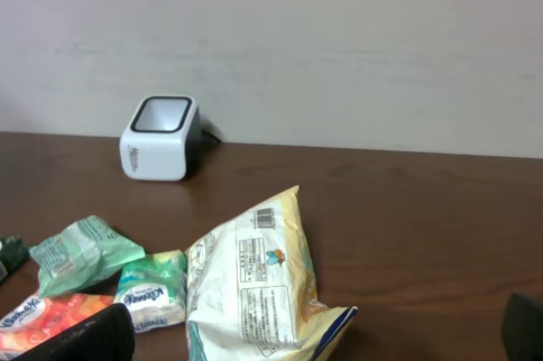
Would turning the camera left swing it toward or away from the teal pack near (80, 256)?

Toward

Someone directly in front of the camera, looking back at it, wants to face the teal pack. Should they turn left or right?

Right

